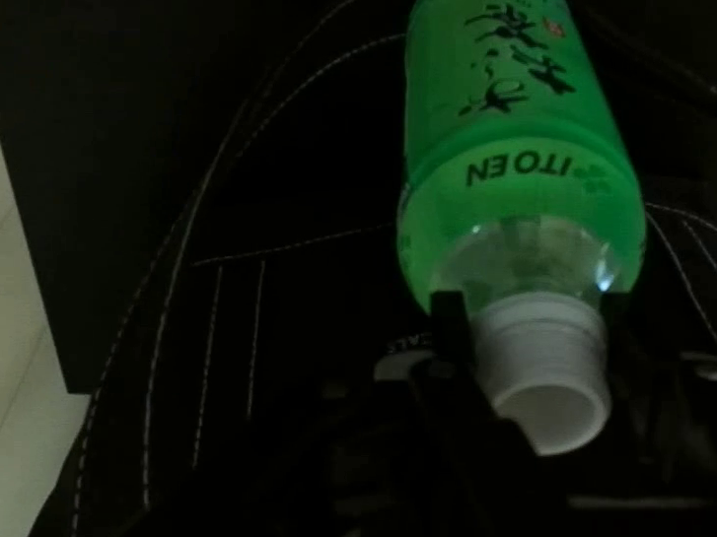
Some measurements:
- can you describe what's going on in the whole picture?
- A bottle with a green label lies with its open white neck pointing toward the bottom of the view. Behind it is black material with lines of light stitching, and a pale surface shows along the left edge. Dark shapes near the bottle's neck are hard to make out.
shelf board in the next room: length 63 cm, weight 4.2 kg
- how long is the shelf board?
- the shelf board is 63 cm long.
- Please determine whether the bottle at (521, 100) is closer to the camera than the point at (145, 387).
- yes
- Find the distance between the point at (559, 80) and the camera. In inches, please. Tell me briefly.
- Looking through the camera, the point at (559, 80) is about 7.6 inches away.
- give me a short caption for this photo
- A green Ito En bottle with an open white neck against black fabric with pale stitching.
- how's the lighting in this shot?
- very dark and dim
